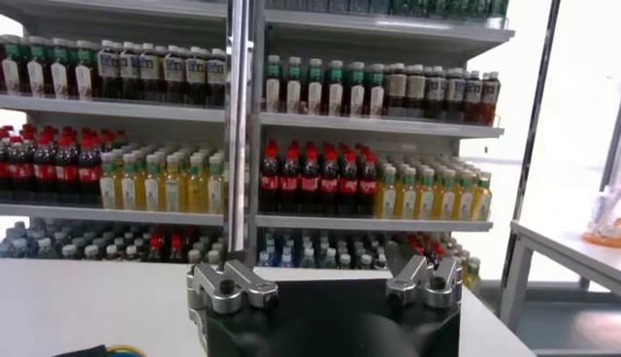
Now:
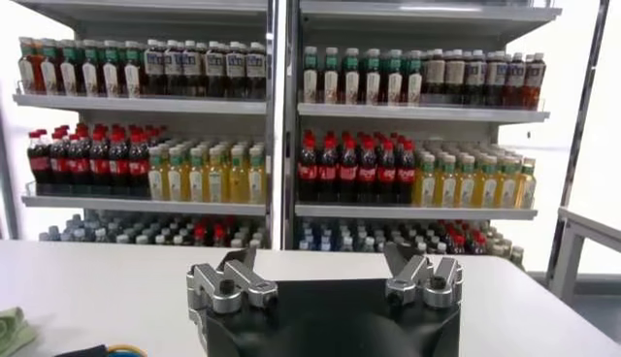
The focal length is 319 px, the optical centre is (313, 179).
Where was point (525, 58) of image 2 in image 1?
[482, 76]
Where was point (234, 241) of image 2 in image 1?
[191, 251]
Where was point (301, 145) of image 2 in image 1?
[263, 154]
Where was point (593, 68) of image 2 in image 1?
[541, 88]
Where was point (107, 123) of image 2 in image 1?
[57, 126]
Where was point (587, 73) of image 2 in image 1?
[536, 93]
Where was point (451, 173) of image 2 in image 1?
[412, 185]
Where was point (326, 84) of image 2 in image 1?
[289, 94]
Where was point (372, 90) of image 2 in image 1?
[334, 101]
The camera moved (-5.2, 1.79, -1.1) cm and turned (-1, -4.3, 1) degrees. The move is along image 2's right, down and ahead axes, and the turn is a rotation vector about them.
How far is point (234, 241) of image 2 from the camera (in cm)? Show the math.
Same point in image 1: (191, 251)
Lens distortion: small
With the camera's turn undone = (191, 251) rotated by (1, 4.3, -1) degrees = (219, 245)
Disparity in x = 219 - 234 = -15 px
Pixels from centre = 219 - 313 = -94 px
Depth = (focal length * move right - pixels from centre * move ahead) / disparity = (319 * (-5.2) - (-94) * (-1.1)) / (-15) = (-1658.8 - 103.4) / (-15) = -1762.2 / (-15) = 117.5 cm
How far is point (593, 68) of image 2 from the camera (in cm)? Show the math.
Same point in image 1: (541, 88)
Lens distortion: small
With the camera's turn undone = (541, 88) rotated by (1, 4.3, -1) degrees = (579, 72)
Disparity in x = 579 - 593 = -14 px
Pixels from centre = 579 - 313 = 266 px
Depth = (focal length * move right - pixels from centre * move ahead) / disparity = (319 * (-5.2) - 266 * (-1.1)) / (-14) = (-1658.8 - (-292.6)) / (-14) = -1366.2 / (-14) = 97.6 cm
